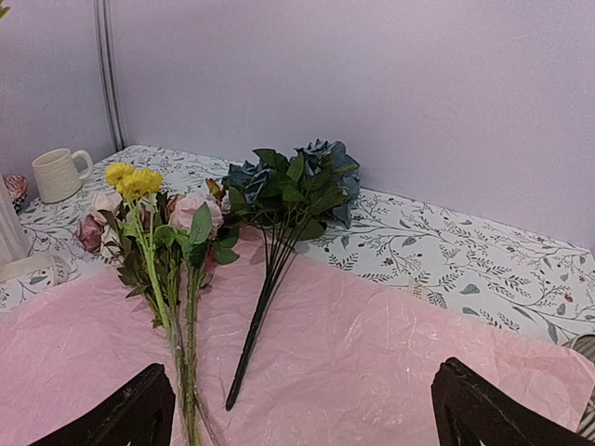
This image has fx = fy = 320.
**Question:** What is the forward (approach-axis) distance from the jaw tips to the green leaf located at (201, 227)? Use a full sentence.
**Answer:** Looking down the gripper's axis, the fingertips are behind the green leaf located at (201, 227) by 26.6 cm.

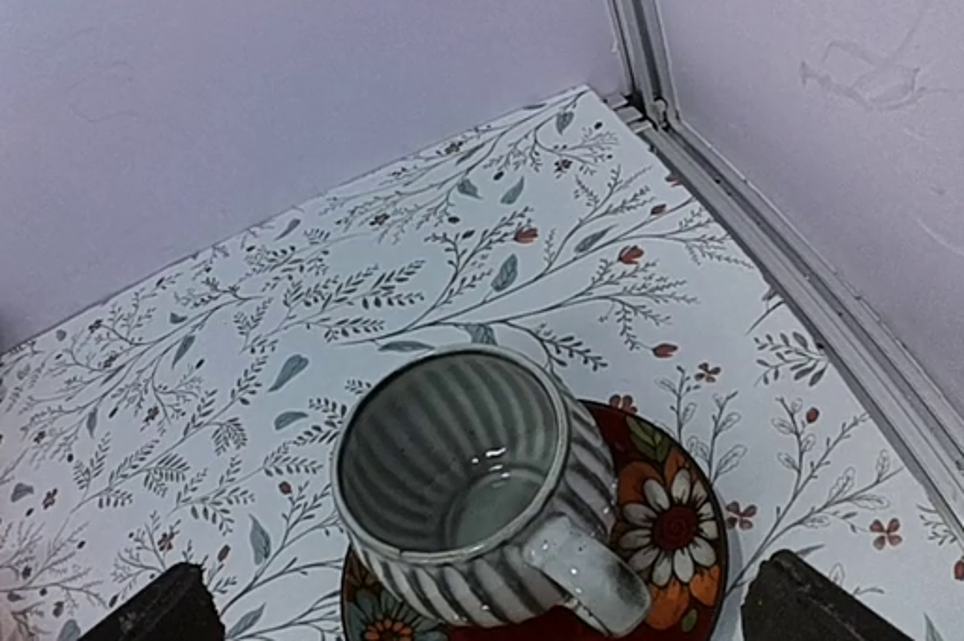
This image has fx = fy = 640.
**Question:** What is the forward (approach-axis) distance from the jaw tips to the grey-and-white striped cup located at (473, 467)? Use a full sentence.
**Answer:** Looking down the gripper's axis, the fingertips are behind the grey-and-white striped cup located at (473, 467) by 14.5 cm.

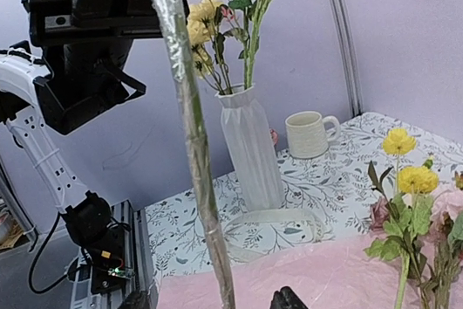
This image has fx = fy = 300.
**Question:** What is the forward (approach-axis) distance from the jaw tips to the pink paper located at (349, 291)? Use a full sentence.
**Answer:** Looking down the gripper's axis, the fingertips are behind the pink paper located at (349, 291) by 15.8 cm.

